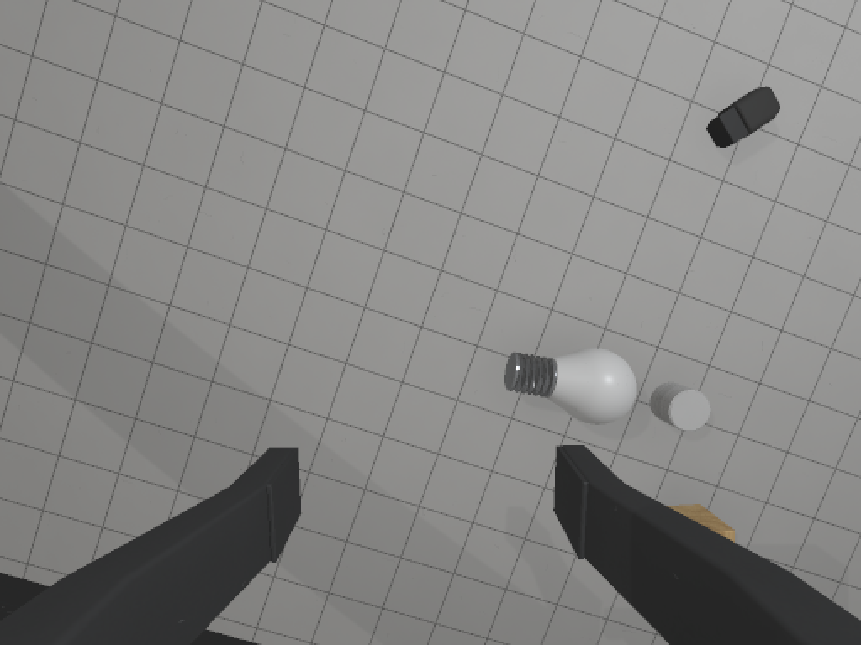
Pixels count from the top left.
Across and up/down, how far is the plug from where the TCP is pointing? I need it in cm. right by 20.2 centimeters and up by 16.6 centimeters
Say whether the arm needs to shift left or right to align with the cylinder. right
need to line up on the bulb, how much each way
I need it in cm. right by 9.0 centimeters and up by 0.2 centimeters
Project the fingertip-to-plug vector onto the approach axis: how long is it? I need it in cm. 14.3 centimeters
Give me the in-plane correction for aiming the gripper at the spot at pixel x=661, y=46. I need it in cm. right by 15.6 centimeters and up by 21.7 centimeters
How far is the spot at pixel x=851, y=143 displaced sideways from the gripper fingers? I need it in cm. right by 29.4 centimeters
